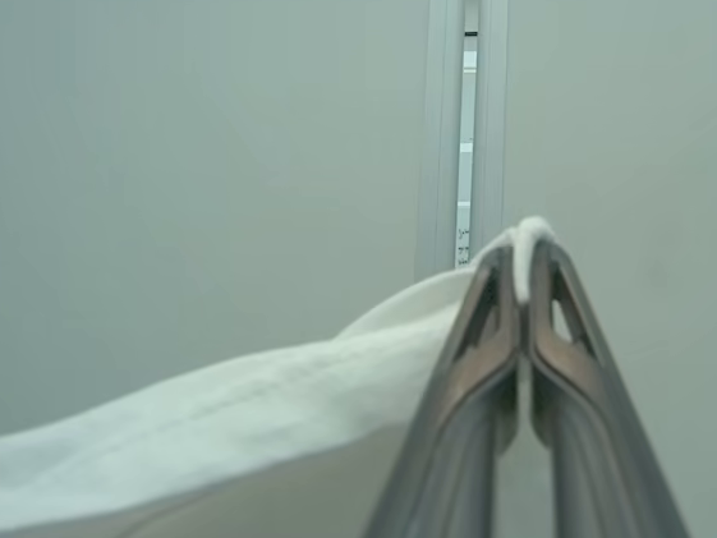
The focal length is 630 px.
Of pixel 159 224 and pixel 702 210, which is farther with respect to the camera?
pixel 159 224

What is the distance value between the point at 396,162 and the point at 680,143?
0.270m

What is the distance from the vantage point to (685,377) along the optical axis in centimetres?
51.7

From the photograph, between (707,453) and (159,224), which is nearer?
(707,453)

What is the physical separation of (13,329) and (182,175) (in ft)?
0.735

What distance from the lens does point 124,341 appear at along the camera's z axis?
673 mm

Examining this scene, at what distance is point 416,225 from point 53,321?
37.2cm

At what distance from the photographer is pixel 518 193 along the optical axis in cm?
57.4

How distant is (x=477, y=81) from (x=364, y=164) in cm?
13.6

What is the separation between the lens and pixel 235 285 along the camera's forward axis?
0.646 metres

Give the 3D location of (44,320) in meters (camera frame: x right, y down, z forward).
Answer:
(-0.301, 0.048, 0.700)

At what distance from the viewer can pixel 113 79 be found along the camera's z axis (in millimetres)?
700

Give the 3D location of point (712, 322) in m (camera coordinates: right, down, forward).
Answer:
(0.311, 0.051, 0.513)

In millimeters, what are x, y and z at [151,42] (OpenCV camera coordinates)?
(-211, -235, 690)

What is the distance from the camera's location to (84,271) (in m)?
0.692

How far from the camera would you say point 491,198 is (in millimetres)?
577

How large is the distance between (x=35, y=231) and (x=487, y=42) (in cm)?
49.2

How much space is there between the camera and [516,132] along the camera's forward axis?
0.578 m

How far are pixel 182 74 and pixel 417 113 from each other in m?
0.249

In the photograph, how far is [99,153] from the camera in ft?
2.291

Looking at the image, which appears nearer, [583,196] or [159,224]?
[583,196]
